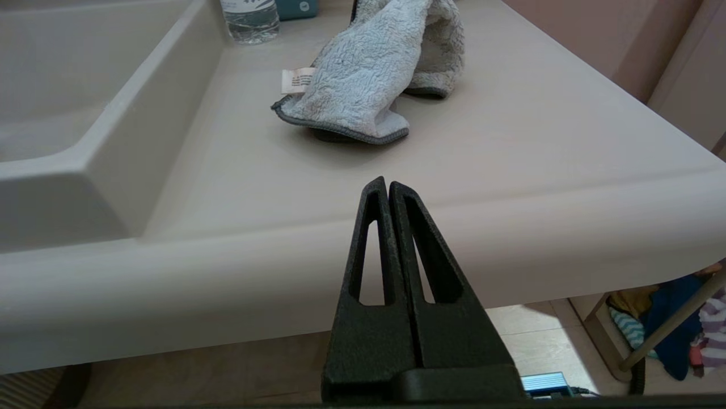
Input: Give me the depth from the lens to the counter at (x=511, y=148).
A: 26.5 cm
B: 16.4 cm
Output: A
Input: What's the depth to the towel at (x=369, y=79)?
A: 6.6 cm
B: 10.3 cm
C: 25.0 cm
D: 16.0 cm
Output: C
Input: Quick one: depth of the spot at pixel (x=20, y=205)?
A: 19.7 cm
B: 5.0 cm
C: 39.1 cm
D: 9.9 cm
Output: A
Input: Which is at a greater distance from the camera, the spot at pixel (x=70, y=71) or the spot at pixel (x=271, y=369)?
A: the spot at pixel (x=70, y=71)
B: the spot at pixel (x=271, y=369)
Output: B
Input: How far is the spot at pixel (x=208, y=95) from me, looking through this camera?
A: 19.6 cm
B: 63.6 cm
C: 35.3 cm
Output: C
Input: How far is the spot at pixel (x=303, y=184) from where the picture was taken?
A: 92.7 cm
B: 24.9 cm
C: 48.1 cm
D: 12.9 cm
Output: B
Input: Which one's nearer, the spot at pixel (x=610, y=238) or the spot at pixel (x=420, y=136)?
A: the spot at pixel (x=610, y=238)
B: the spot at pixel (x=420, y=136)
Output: A
